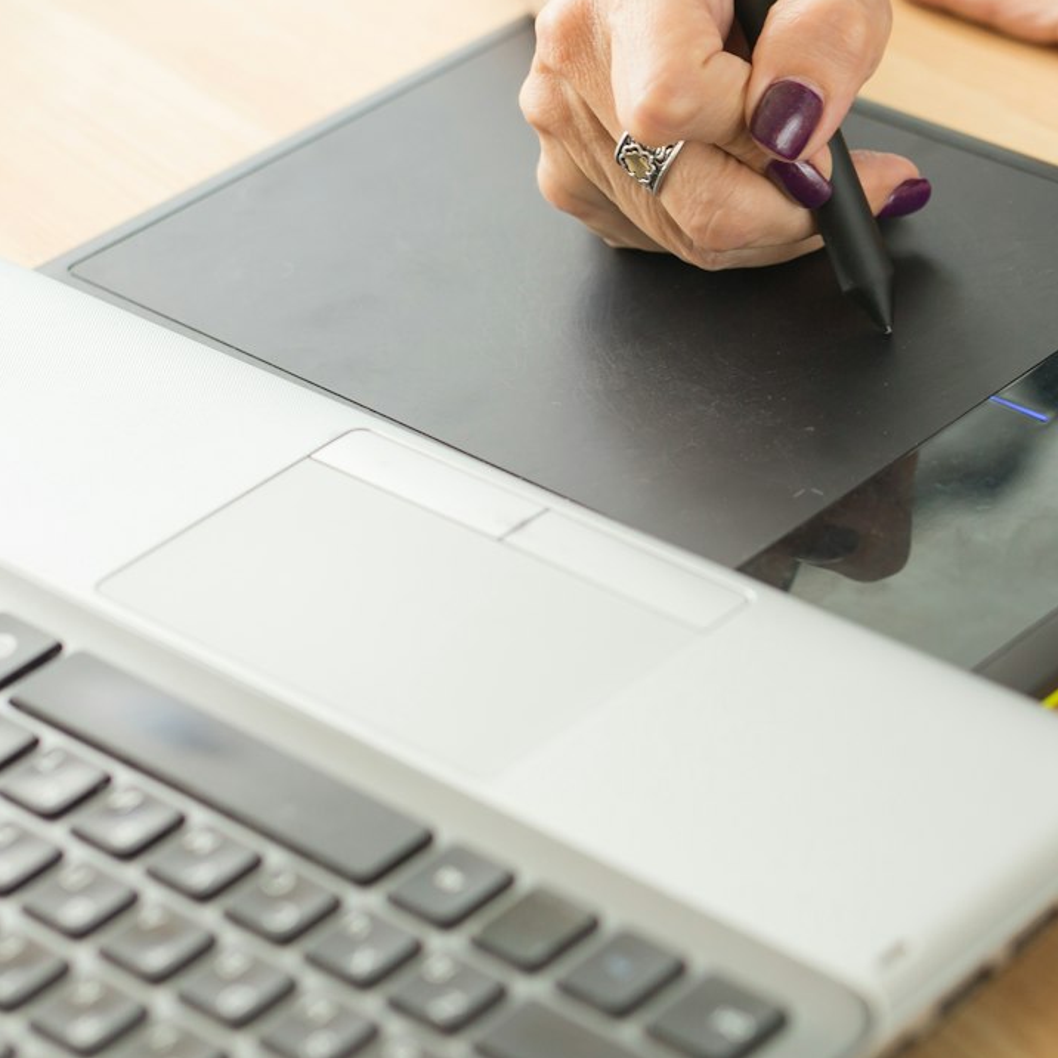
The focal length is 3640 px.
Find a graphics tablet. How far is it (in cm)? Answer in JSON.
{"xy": [785, 392], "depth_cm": 66.7}
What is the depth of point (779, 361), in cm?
67.7
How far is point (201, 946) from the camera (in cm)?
52.8
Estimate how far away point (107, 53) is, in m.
0.813
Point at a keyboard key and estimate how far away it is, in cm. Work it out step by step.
Location: (220, 764)
Edge pixels: (31, 673), (407, 856)
Size in pixels = √((407 - 31)² + (856 - 673)²) = 418 px
Actual size ≈ 6.4 cm
Depth = focal length × actual size / size in pixels = 3640 × 6.4 / 418 = 55.7 cm
